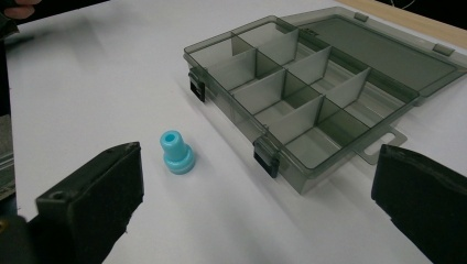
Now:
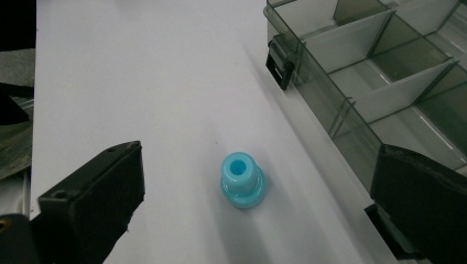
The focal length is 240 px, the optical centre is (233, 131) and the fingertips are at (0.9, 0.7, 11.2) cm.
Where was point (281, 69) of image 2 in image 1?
[198, 88]
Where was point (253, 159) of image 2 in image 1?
[179, 133]
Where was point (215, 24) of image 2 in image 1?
[155, 70]
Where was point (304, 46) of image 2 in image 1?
[207, 71]
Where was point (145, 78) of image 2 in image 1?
[106, 109]
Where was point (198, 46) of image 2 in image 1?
[143, 84]
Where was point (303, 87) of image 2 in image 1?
[216, 99]
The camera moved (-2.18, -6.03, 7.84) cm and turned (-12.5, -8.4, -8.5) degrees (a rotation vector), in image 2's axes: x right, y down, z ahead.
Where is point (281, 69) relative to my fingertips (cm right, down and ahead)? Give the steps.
Same point in image 1: (198, 88)
Lens distortion: small
With the camera's turn undone = (198, 88) rotated by (12.5, 8.4, 8.5) degrees = (243, 29)
Disparity in y = 29 − 69 = -40 px
Pixels from centre = 29 − 131 = -102 px
Depth = (focal length × move down − pixels from centre × move ahead) / disparity = (240 × (-6.03) − (-102) × 7.84) / (-40) = (-1447.2 − (-799.68)) / (-40) = -647.52 / (-40) = 16.2 cm
Right of the camera = (x − centre x) × depth / focal length = (281 − 233) × 16.2 / 240 = 3.2 cm
Down from the camera = (y − centre y) × depth / focal length = (69 − 131) × 16.2 / 240 = -4.2 cm
From the fingertips = (right, down, depth) − fingertips = (3.2, -4.2, 16.2) − (0.9, 0.7, 11.2) = (2.3, -4.9, 5.0) cm
Between the fingers? no
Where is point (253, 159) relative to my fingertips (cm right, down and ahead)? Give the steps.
Same point in image 1: (179, 133)
Lens distortion: small
With the camera's turn undone = (179, 133) rotated by (12.5, 8.4, 8.5) degrees = (218, 75)
Disparity in y = 75 − 159 = -84 px
Pixels from centre = 75 − 131 = -56 px
Depth = (focal length × move down − pixels from centre × move ahead) / disparity = (240 × (-6.03) − (-56) × 7.84) / (-84) = (-1447.2 − (-439.04)) / (-84) = -1008.16 / (-84) = 12.0 cm
Right of the camera = (x − centre x) × depth / focal length = (253 − 233) × 12.0 / 240 = 1.0 cm
Down from the camera = (y − centre y) × depth / focal length = (159 − 131) × 12.0 / 240 = 1.4 cm
From the fingertips = (right, down, depth) − fingertips = (1.0, 1.4, 12.0) − (0.9, 0.7, 11.2) = (0.1, 0.7, 0.8) cm
Between the fingers? maybe
